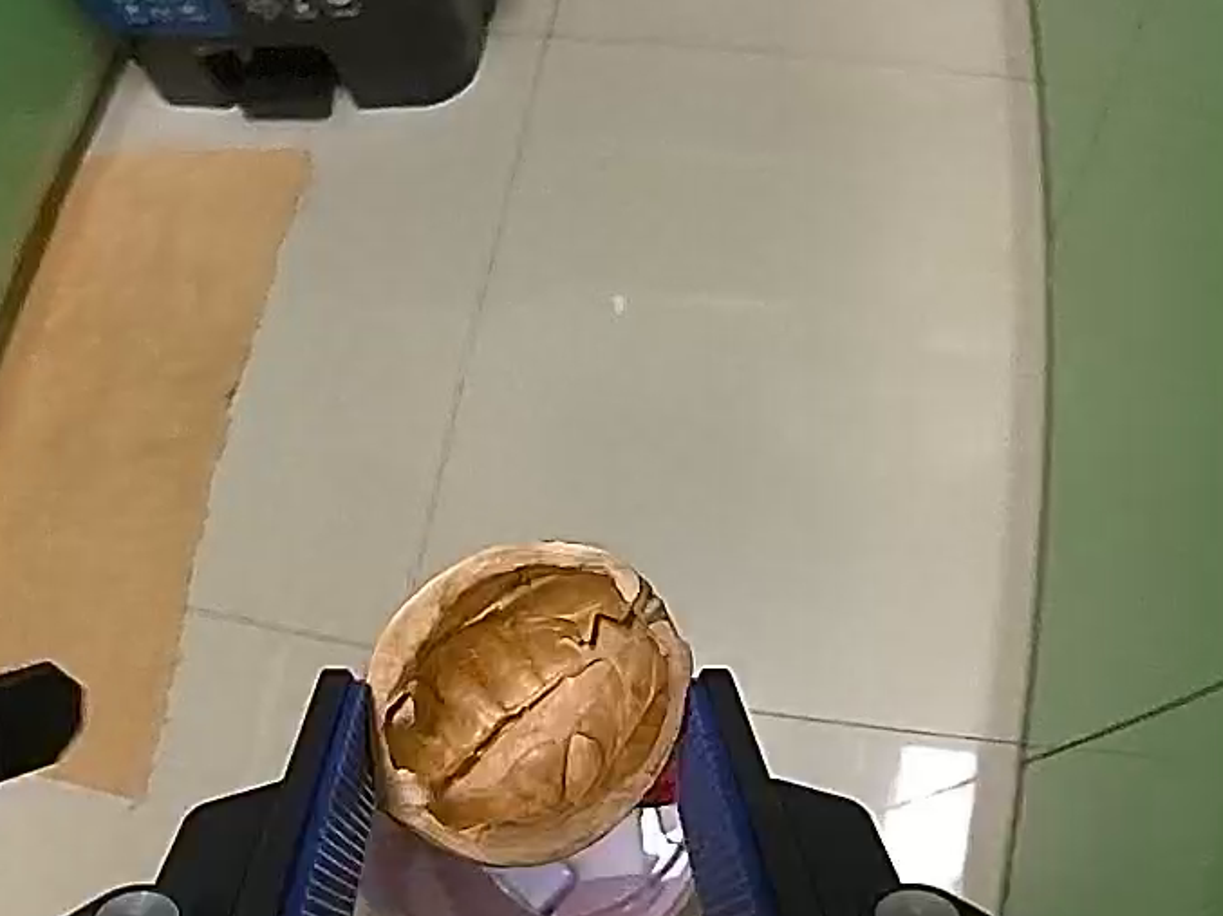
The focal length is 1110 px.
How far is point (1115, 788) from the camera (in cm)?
48.3
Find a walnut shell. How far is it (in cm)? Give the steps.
Pixel: (532, 676)
Edges: (519, 546), (544, 863)
Size in pixels = sqrt((544 - 519)^2 + (863 - 546)^2) = 318 px
Actual size: about 3.6 cm
Depth = focal length * actual size / size in pixels = 1110 * 3.6 / 318 = 12.6 cm
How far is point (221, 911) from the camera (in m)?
0.081
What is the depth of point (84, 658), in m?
0.867
